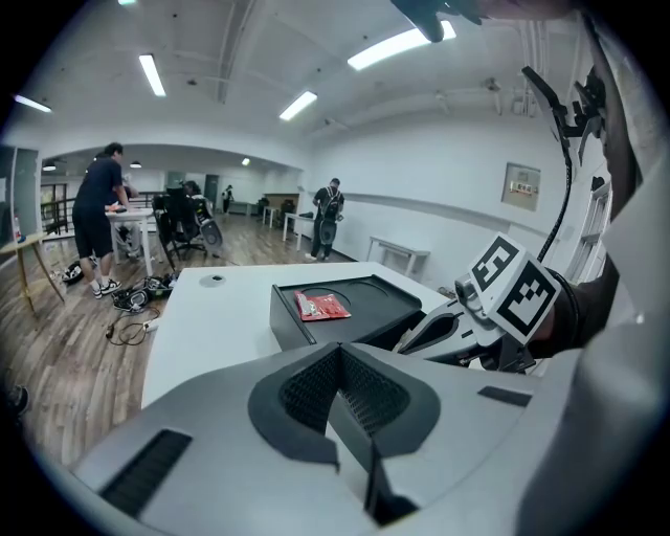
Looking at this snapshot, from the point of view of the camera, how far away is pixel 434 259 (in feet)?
7.268

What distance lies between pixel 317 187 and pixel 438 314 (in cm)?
455.6

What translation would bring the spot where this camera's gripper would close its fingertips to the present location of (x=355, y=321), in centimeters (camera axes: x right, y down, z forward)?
(1.6, 2.2, 9.6)

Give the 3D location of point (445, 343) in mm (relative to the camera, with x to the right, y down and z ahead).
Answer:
(117, 84, 142)

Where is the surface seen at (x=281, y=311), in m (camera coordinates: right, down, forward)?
(-0.075, 0.060, 0.200)

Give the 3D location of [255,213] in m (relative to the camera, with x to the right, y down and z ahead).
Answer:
(-2.975, -1.952, 5.237)

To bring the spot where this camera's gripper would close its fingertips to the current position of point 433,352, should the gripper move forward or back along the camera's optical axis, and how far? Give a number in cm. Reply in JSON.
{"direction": "forward", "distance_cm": 3.5}

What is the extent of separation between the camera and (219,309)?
25.7 centimetres

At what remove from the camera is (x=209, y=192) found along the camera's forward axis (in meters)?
3.847

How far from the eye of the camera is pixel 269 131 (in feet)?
10.333

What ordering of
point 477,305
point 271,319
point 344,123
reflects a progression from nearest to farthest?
point 477,305 < point 271,319 < point 344,123

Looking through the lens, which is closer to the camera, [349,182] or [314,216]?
[349,182]

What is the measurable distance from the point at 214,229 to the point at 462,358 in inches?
111.09

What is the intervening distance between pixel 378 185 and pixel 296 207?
2894mm

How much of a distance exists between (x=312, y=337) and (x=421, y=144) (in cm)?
311.9

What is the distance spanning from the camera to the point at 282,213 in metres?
4.901

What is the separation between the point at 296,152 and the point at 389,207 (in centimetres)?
325.9

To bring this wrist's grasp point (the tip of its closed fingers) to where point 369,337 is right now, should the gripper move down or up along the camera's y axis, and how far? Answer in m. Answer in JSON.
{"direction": "down", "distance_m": 0.035}

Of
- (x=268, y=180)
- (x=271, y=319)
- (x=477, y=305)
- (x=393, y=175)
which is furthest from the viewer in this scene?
(x=268, y=180)

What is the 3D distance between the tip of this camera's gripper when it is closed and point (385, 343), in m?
0.143

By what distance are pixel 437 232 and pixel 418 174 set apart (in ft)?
3.295

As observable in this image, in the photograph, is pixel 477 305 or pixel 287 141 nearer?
pixel 477 305

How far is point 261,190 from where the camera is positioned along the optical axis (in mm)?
4920

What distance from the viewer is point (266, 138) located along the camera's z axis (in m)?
3.219

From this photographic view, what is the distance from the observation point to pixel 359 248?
3.313 m

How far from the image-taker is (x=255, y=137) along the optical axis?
305.8 cm

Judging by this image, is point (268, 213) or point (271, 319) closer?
point (271, 319)
